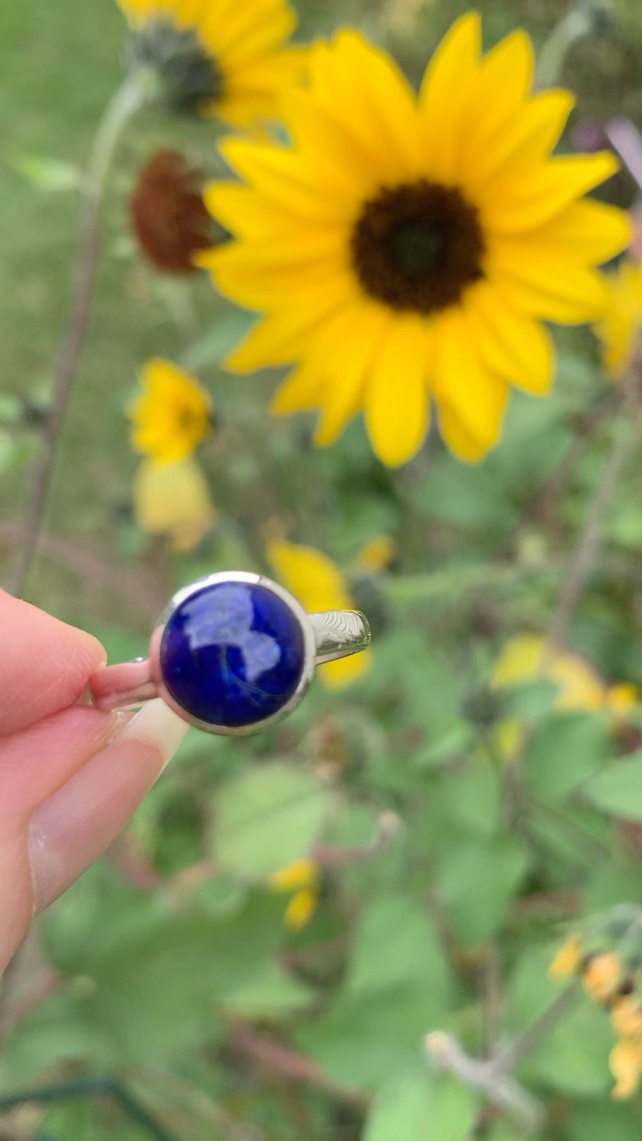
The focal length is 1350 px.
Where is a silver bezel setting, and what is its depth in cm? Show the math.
Pixel: (248, 582)
Opposite edges: (158, 692), (306, 614)
Size in pixels = √((306 - 158)² + (692 - 614)²) = 167 px
True size ≈ 1.3 cm
Depth = focal length · true size / size in pixels = 1350 · 1.3 / 167 = 10.5 cm
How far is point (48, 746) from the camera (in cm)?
10.2
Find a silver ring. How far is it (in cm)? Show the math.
Pixel: (231, 655)
Opposite edges: (91, 689), (365, 621)
Size in pixels = √((365 - 91)² + (689 - 621)²) = 282 px
True size ≈ 2.1 cm
Depth = focal length · true size / size in pixels = 1350 · 2.1 / 282 = 10.1 cm
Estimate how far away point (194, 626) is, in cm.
9.9
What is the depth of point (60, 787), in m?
0.10
